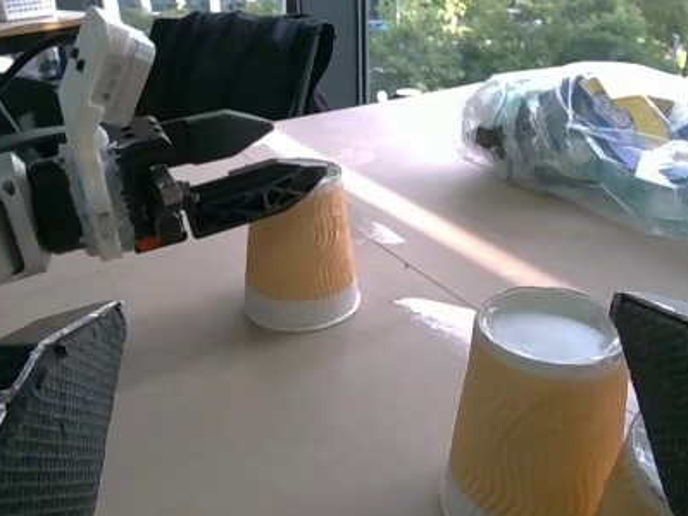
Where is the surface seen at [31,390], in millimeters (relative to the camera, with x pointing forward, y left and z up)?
(70, 33, -14)

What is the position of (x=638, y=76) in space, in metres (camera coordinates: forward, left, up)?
(0.572, -0.242, 0.150)

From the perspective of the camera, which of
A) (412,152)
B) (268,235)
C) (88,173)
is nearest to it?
(88,173)

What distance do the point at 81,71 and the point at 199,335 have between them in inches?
6.42

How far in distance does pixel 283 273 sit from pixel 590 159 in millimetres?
275

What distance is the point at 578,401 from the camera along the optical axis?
22.8 cm

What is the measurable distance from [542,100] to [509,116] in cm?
2.8

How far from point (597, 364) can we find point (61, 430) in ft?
0.624

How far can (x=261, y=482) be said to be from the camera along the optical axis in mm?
292

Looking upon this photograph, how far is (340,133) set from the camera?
731mm

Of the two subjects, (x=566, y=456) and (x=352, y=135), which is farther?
(x=352, y=135)

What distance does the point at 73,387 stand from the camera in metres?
0.079

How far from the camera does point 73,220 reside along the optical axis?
0.313 m

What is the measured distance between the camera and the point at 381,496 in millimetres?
286

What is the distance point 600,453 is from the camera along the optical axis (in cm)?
23.8

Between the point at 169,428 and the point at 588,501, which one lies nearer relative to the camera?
the point at 588,501

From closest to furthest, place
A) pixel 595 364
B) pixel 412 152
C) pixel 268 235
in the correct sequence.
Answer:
pixel 595 364, pixel 268 235, pixel 412 152

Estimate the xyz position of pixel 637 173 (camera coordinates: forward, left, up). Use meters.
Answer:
(0.505, -0.211, 0.062)

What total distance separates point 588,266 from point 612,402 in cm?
25.1

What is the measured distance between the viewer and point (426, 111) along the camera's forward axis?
2.619 ft

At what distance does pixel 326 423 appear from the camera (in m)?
0.326

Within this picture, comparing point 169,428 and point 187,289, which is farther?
point 187,289

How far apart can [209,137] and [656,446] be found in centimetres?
28.7
